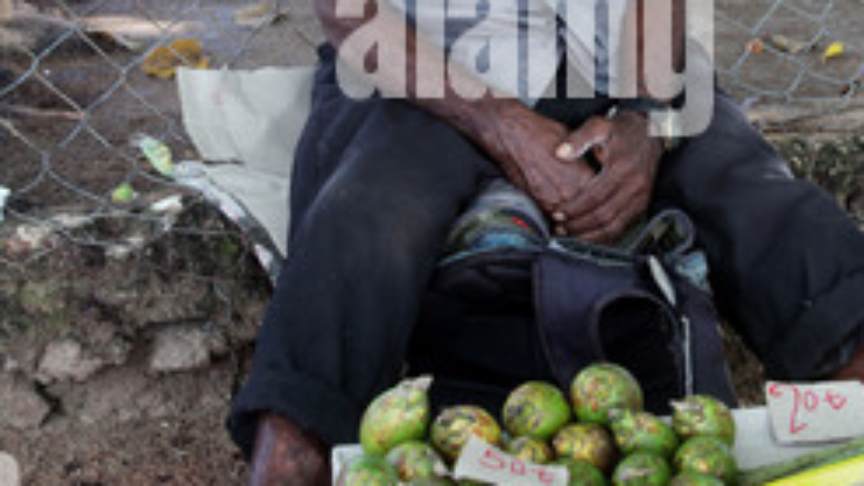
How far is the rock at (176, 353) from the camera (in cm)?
269.5
